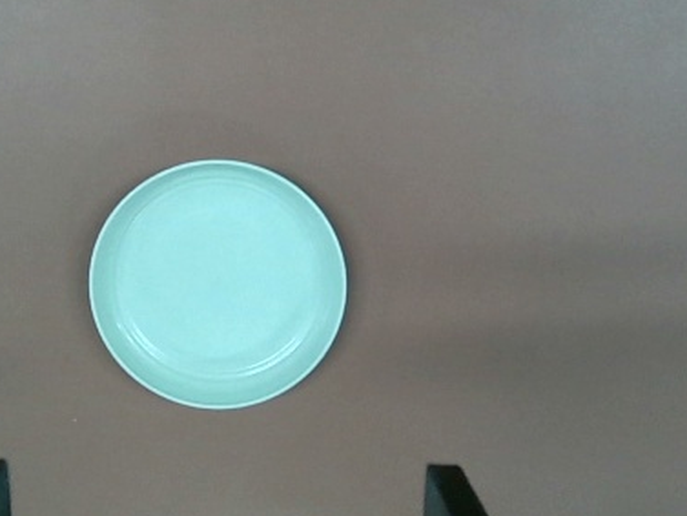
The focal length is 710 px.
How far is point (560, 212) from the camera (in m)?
0.558
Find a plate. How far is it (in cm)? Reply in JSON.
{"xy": [219, 270], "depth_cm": 56.2}
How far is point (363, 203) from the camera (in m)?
0.557
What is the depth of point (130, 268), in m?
0.558
